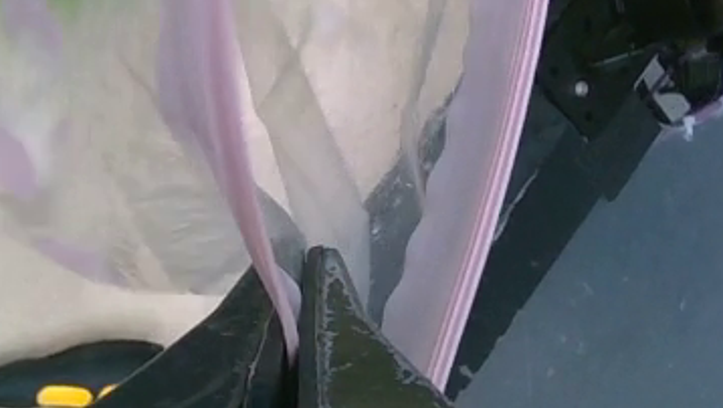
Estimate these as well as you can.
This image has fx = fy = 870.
Find the distance between the spot at pixel 719,27 and the camera.
That's 0.46 metres.
Estimate the true distance between the spot at pixel 235,332 and the spot at pixel 394,362.
Roughly 0.02 metres in a straight line.
What's the distance from my viewpoint to the spot at pixel 643,170?
The camera is 0.58 metres from the spot at pixel 643,170.
Work out how far the spot at pixel 394,362 is from the camera's viewpoint.
The camera is 0.09 metres from the spot at pixel 394,362.
I want the one farther from the camera, the spot at pixel 235,332 or the spot at pixel 101,352.
the spot at pixel 101,352
How far does the camera sit from the spot at pixel 160,392?
I'd estimate 0.08 metres.
